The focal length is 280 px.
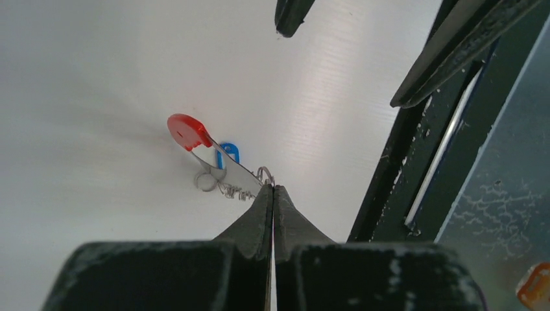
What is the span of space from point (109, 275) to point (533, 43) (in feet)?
1.602

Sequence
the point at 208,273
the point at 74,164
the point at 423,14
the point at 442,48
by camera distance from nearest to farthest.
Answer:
1. the point at 208,273
2. the point at 442,48
3. the point at 74,164
4. the point at 423,14

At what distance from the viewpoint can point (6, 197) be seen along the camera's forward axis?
25.3 centimetres

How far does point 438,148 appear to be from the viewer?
371mm

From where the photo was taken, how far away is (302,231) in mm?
86

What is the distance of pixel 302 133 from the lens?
12.23 inches

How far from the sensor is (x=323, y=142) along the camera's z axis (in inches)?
12.70

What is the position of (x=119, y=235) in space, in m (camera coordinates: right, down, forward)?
(-0.168, 0.085, 0.296)

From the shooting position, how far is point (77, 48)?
227 millimetres

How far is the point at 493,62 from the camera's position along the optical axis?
340 mm

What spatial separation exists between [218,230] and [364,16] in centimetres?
28.3

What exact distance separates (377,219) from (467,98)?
19.7cm

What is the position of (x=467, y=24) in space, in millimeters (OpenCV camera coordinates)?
(45, -31, 65)

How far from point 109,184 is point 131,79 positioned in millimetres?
107

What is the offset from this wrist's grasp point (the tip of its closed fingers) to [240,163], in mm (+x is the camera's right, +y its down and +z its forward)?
(-37, -10, 154)

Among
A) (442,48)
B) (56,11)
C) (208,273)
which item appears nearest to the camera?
(208,273)

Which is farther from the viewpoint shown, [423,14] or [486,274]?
[486,274]

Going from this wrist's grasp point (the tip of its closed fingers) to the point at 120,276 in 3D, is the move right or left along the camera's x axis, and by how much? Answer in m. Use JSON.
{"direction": "left", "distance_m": 0.016}

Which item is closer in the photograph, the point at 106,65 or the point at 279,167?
the point at 106,65

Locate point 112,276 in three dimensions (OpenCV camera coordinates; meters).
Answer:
(-0.019, 0.014, 0.031)

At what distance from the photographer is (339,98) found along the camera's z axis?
1.010ft

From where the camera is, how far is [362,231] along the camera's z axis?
1.319ft

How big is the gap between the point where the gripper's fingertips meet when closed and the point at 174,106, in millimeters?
163

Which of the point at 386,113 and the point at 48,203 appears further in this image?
the point at 386,113

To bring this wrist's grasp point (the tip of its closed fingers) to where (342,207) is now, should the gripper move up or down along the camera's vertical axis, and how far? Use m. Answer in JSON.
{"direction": "down", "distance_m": 0.048}

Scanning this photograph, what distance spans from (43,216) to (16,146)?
0.072m

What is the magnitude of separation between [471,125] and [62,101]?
0.461 metres
